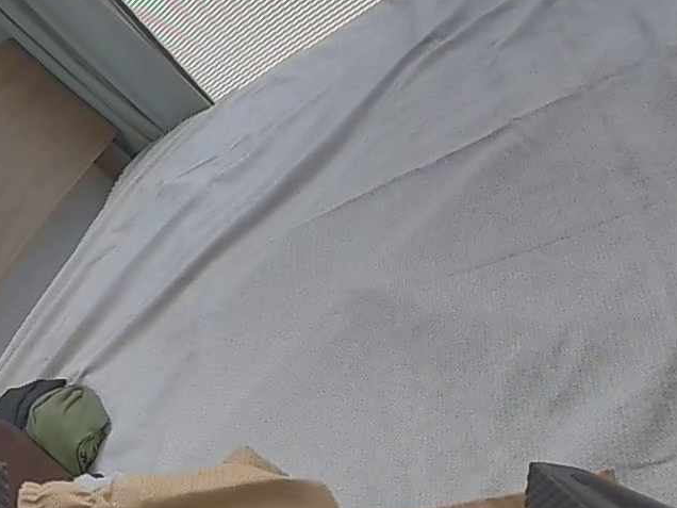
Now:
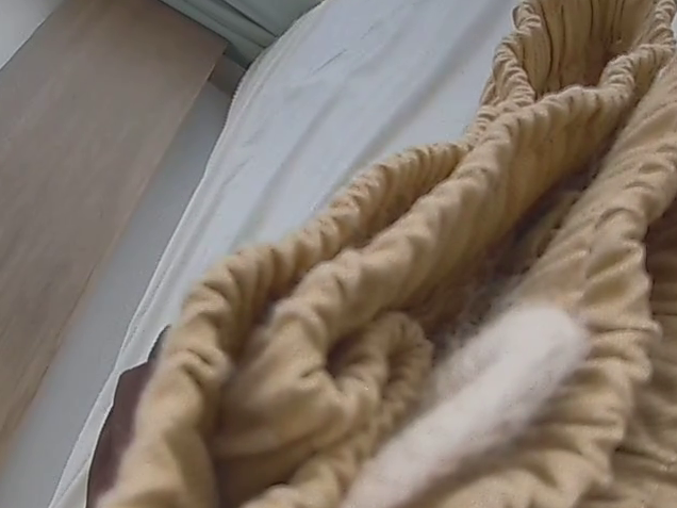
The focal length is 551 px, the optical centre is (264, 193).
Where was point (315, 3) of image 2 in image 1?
[205, 107]
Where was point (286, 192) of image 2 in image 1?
[139, 278]
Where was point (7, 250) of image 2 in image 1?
out of view
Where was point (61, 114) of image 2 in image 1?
out of view
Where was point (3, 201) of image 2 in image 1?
out of view
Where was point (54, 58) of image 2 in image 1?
out of view
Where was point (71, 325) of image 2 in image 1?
out of view
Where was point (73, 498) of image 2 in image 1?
out of view
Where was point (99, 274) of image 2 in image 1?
out of view
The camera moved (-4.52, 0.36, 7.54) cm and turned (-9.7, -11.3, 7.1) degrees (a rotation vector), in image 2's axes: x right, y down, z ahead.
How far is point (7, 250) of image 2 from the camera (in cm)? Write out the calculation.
Same point in image 1: out of view, so can't triangulate
Depth ≈ 95.1 cm
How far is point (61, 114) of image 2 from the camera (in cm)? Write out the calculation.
Same point in image 1: out of view, so can't triangulate
Depth ≈ 111.2 cm
